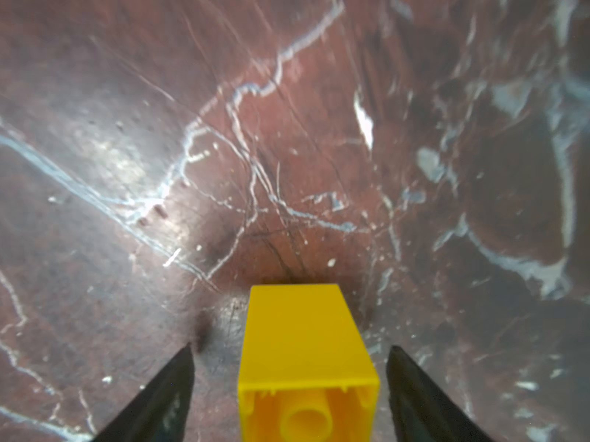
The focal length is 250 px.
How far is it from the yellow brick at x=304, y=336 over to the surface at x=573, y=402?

Around 161 millimetres.

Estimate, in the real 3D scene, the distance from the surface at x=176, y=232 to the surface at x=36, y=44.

Straight line: 63 millimetres.

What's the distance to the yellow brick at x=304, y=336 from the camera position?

About 69 millimetres from the camera.

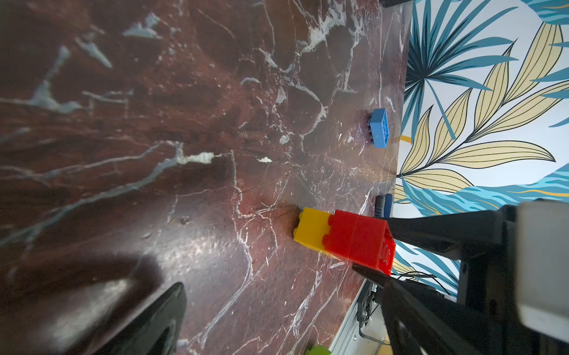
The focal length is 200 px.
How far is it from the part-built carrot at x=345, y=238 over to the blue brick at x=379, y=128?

Around 260 millimetres.

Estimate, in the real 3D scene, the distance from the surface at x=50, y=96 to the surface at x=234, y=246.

Straight line: 109 millimetres.

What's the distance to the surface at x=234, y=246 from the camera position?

About 137 millimetres from the camera.

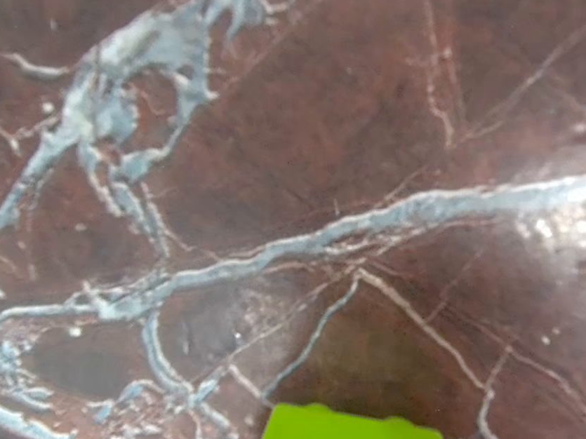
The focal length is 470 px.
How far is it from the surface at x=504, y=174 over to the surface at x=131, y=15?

Around 68 millimetres.

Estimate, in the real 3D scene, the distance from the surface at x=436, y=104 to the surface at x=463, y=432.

Straight line: 59 millimetres.

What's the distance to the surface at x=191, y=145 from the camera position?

About 88 millimetres from the camera.

